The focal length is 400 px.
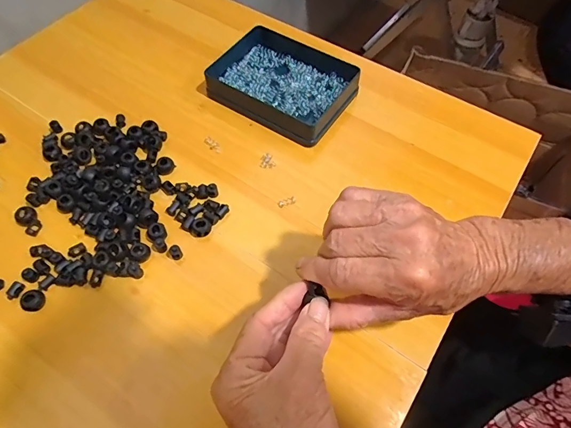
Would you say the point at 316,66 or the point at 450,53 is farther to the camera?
the point at 450,53

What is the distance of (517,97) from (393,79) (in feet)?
1.717

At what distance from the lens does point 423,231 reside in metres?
0.233

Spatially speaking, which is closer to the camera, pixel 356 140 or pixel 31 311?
pixel 31 311

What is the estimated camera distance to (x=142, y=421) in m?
0.290

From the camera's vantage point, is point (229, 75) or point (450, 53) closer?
point (229, 75)

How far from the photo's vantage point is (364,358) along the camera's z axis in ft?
1.026

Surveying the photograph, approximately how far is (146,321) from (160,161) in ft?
0.521

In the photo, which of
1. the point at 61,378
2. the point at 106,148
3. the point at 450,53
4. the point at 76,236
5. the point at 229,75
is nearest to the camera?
the point at 61,378

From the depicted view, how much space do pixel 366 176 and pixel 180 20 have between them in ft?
1.131

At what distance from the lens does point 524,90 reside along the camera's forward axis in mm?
822

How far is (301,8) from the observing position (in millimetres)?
1045

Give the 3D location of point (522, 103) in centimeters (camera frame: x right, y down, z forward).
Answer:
(50.9, -23.8, 84.9)

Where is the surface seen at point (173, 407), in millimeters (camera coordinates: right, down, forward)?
(-83, 144, 294)

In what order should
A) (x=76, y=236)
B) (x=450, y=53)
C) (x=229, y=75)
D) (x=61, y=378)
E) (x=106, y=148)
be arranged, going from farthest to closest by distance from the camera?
(x=450, y=53) > (x=229, y=75) > (x=106, y=148) > (x=76, y=236) > (x=61, y=378)

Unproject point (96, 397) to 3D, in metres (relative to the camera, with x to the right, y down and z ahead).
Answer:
(-0.143, 0.139, 0.300)

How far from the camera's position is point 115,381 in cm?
30.6

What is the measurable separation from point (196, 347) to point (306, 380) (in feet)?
0.422

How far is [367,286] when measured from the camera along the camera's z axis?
0.767 feet

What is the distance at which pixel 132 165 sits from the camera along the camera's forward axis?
1.304 ft

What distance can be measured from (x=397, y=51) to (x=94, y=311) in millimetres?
1351

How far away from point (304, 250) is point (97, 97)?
31.0 cm

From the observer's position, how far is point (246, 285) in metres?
0.345
